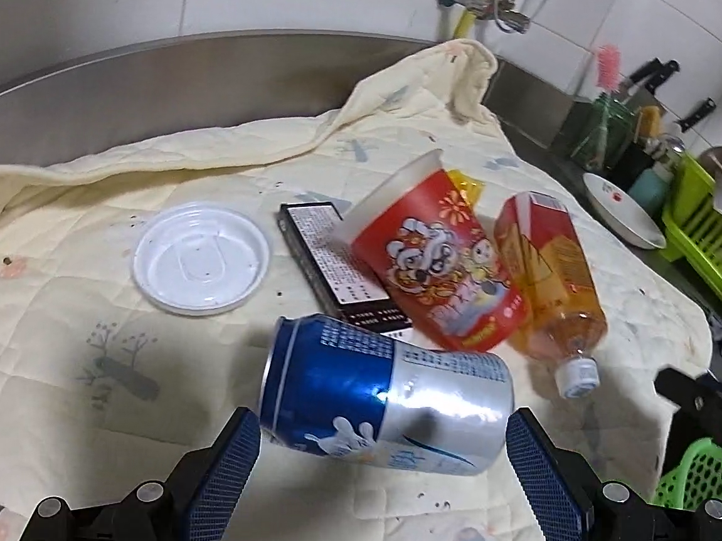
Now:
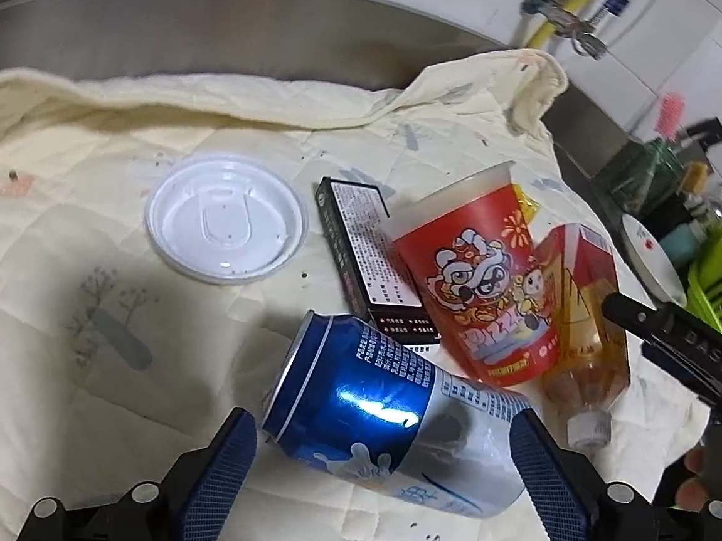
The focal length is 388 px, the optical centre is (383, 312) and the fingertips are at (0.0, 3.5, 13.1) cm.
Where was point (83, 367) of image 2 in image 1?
[100, 409]
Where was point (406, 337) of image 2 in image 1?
[378, 327]
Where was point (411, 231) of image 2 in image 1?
[361, 232]
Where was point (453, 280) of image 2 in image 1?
[407, 266]
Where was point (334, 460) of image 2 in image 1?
[323, 438]
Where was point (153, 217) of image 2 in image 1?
[138, 271]
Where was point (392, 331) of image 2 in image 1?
[363, 323]
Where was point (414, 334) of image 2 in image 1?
[385, 323]
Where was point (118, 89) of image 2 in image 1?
[84, 166]
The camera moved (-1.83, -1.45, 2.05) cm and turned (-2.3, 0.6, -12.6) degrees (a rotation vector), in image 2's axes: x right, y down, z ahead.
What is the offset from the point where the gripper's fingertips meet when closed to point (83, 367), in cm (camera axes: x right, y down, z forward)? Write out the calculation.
Match in image 1: (100, 409)
Lens distortion: too large to triangulate
Estimated depth ≈ 13.6 cm
Right of the camera ≈ -13.6 cm
Down from the camera ≈ 2.5 cm
Offset = (right, down, depth) - fingertips = (-13.6, 2.5, 13.6) - (0.0, 3.5, 13.1) = (-13.6, -1.0, 0.5) cm
Between the fingers? no
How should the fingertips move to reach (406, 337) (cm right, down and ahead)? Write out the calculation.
Match in image 1: (378, 327)
Lens distortion: small
Without the rotation = (378, 327) rotated by (2.3, -0.6, 12.6) degrees = (373, 310)
Disparity in x = 373 - 406 = -33 px
Pixels from centre = 373 - 383 = -10 px
Depth = (focal length * move right - pixels from centre * move ahead) / disparity = (388 * (-1.83) - (-10) * 2.05) / (-33) = (-710.04 - (-20.5)) / (-33) = -689.54 / (-33) = 20.9 cm
Right of the camera = (x - centre x) * depth / focal length = (406 - 383) * 20.9 / 388 = 1.2 cm
Down from the camera = (y - centre y) * depth / focal length = (337 - 312) * 20.9 / 388 = 1.3 cm
Offset = (right, down, depth) - fingertips = (1.2, 1.3, 20.9) - (0.0, 3.5, 13.1) = (1.2, -2.2, 7.8) cm
Between the fingers? no
